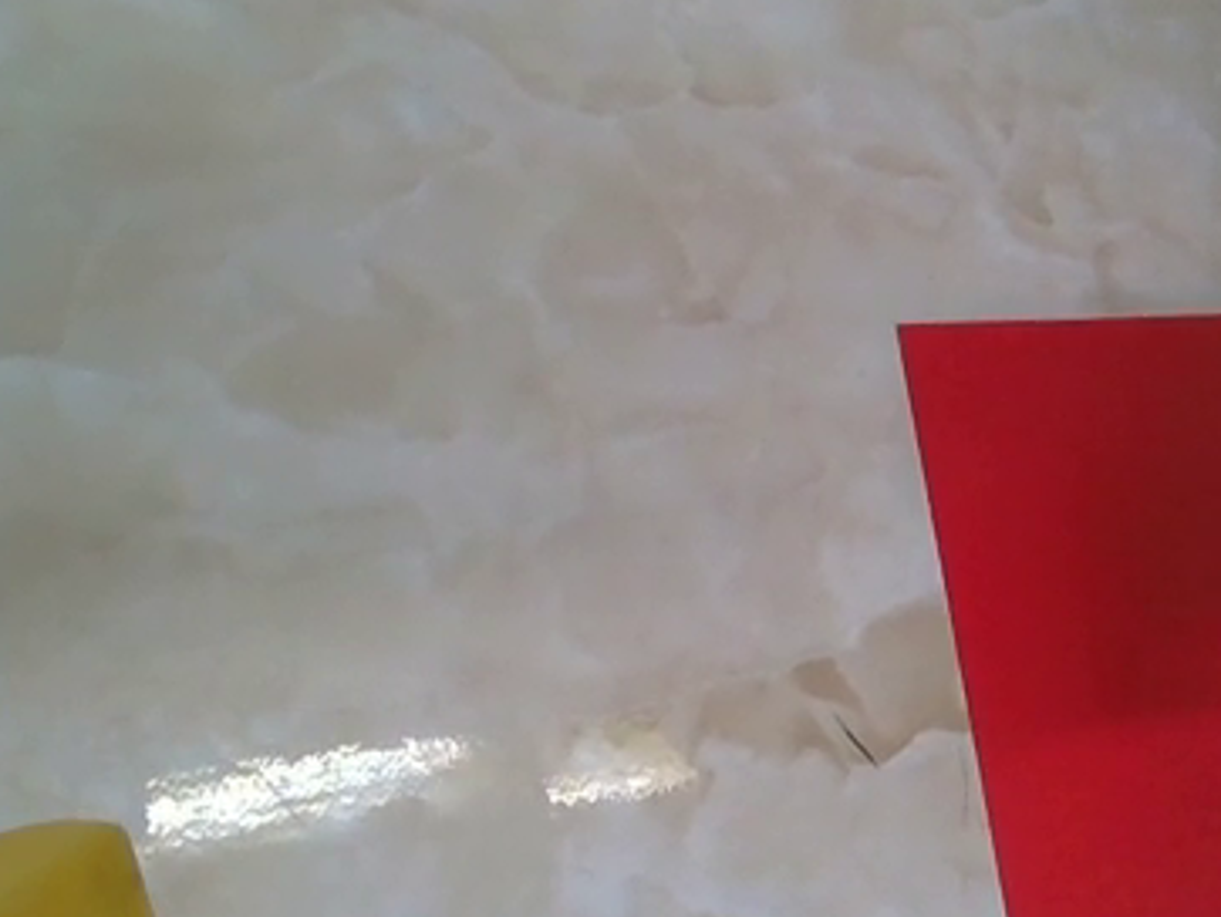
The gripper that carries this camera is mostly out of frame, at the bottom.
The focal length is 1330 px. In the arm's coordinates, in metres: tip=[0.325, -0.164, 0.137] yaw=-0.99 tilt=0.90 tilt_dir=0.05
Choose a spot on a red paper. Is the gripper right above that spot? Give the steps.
Red paper: at (1199, 510)
Spot straight below the gripper: (357, 848)
Gap right in the image ≈ 0.173 m
Gap up in the image ≈ 0.069 m
Image right, in the arm's axes = (cos(yaw), sin(yaw)) = (cos(-0.99), sin(-0.99)) = (0.549, -0.836)
Image up, in the arm's axes = (-sin(yaw), cos(yaw)) = (0.836, 0.549)
Move = gap right × image right + gap up × image up = 0.173 × (0.549, -0.836) + 0.069 × (0.836, 0.549) = (0.153, -0.107) m
Target = tip + move = (0.325, -0.164) + (0.153, -0.107) = (0.478, -0.271) m
Length of the move = √(0.153² + (-0.107)²) = 0.187 m
Lined up (within 0.02 m)? 0.187 ≥ 0.02, so no
